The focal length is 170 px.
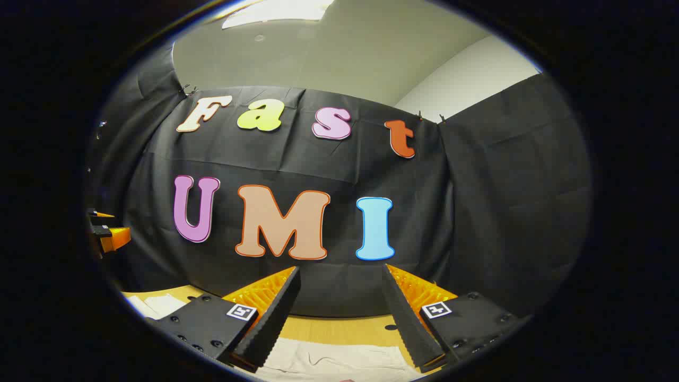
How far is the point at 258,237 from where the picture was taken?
1.864ft

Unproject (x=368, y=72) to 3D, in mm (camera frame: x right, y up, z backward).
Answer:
(321, 1604, -1459)

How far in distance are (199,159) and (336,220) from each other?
0.689 meters

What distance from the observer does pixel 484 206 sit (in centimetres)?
68.2

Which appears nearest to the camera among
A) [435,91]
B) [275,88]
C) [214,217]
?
[214,217]

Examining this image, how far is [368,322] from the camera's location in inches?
21.28

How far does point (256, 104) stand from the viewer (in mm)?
656

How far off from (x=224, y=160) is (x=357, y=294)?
835 mm

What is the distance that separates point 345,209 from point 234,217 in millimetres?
449

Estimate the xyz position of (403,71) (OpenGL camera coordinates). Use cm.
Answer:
(73.0, 163.0, -137.1)

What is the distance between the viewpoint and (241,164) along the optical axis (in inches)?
23.96

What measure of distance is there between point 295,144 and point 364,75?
1.654 meters

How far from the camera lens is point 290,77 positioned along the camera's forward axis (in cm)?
147.0

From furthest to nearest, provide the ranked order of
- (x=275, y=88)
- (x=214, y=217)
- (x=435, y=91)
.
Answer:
(x=435, y=91) → (x=275, y=88) → (x=214, y=217)

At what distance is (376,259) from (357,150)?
54.7 centimetres

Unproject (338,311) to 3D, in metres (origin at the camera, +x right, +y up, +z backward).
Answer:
(-0.010, -0.542, -0.549)

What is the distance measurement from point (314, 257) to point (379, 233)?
0.284 meters

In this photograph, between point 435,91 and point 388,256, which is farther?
point 435,91

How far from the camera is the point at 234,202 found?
57.4 cm

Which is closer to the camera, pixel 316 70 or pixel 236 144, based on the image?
pixel 236 144

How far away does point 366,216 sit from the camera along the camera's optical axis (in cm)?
68.3

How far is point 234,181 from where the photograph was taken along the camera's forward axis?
0.588 metres

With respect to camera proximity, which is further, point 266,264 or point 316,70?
point 316,70
